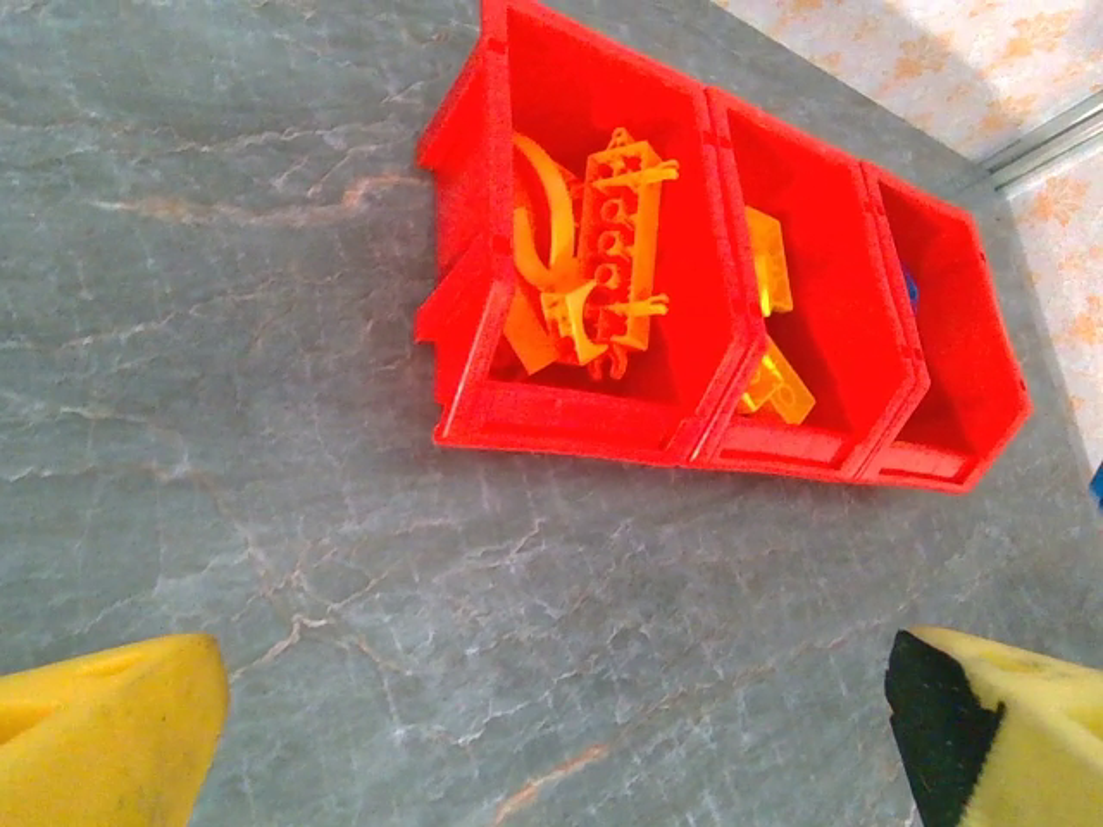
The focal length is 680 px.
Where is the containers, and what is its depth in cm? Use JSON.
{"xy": [569, 422], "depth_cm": 27.4}
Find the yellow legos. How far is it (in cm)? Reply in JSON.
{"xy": [790, 393], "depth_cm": 37.3}
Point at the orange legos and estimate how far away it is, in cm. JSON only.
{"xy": [595, 259], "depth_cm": 31.8}
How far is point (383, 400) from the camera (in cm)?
27.7
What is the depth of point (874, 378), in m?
0.35
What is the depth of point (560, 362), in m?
0.31
